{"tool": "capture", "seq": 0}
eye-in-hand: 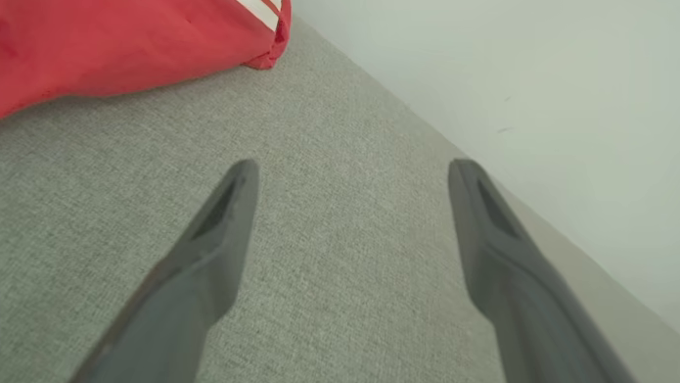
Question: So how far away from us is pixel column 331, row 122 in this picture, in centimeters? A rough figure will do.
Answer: 34

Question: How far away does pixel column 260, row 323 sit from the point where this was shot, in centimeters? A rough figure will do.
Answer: 21

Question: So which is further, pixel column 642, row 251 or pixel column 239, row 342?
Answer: pixel column 642, row 251

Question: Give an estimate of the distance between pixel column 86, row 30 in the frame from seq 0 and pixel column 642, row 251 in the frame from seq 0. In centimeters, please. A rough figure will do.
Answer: 82

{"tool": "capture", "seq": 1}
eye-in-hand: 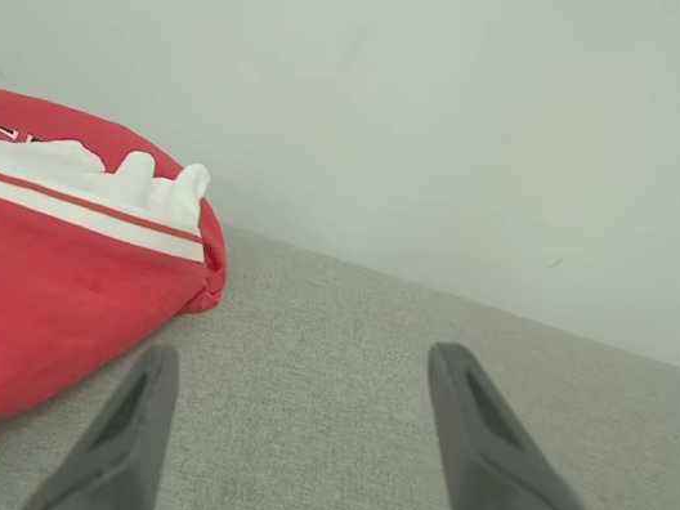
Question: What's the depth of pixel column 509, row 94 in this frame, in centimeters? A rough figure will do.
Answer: 60

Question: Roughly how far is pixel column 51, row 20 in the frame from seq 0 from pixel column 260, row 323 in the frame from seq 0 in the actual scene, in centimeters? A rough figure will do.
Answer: 15

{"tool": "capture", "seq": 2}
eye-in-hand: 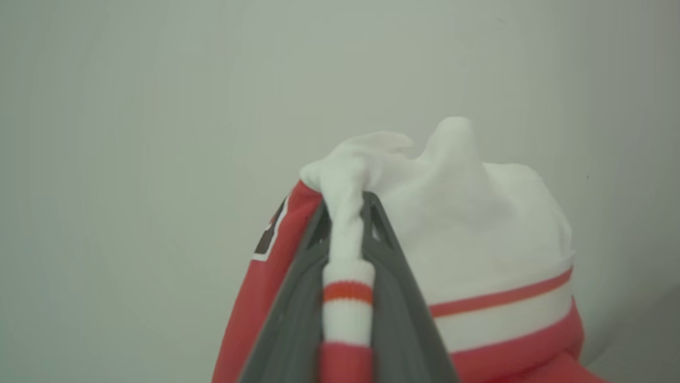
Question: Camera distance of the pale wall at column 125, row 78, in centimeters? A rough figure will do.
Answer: 36

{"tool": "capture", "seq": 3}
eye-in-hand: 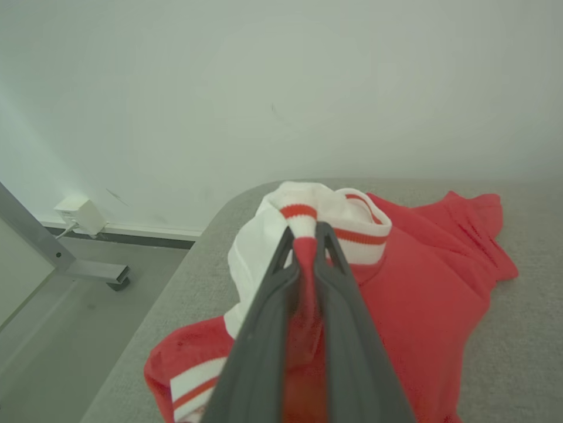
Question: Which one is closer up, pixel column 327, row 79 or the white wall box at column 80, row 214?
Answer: pixel column 327, row 79

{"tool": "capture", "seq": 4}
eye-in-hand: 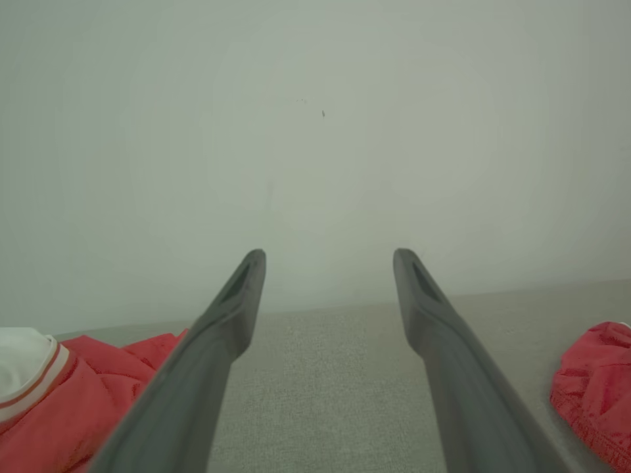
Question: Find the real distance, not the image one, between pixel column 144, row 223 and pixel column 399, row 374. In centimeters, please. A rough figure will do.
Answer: 43

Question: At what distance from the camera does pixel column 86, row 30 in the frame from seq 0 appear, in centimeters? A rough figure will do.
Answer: 18

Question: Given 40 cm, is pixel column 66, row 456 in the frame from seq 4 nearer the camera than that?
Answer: Yep.

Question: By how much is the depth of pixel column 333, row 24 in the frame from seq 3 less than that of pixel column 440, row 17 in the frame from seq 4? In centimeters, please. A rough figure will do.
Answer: 11

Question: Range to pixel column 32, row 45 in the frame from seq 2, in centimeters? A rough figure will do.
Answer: 34

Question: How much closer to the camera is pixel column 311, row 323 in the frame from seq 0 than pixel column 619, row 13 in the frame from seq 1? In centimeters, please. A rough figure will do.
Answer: 36

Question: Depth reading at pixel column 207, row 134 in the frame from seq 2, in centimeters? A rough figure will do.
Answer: 38

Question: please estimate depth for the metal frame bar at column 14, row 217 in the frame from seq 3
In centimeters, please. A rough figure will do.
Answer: 58

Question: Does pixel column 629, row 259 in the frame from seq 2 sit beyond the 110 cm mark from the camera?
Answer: Nope.

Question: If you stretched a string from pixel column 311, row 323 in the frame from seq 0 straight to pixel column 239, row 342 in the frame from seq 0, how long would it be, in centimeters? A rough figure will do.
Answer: 4

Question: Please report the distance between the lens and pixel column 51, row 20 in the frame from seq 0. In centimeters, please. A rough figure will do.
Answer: 17

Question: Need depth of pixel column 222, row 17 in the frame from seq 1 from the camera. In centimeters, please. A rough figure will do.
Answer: 58

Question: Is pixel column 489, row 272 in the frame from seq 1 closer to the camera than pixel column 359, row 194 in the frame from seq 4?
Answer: Nope.

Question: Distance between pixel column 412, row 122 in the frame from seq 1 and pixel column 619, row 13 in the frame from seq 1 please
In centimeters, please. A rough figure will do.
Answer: 19

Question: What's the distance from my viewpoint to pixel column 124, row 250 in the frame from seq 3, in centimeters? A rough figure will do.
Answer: 84

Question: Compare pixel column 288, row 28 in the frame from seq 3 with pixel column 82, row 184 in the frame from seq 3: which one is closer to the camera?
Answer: pixel column 288, row 28 in the frame from seq 3

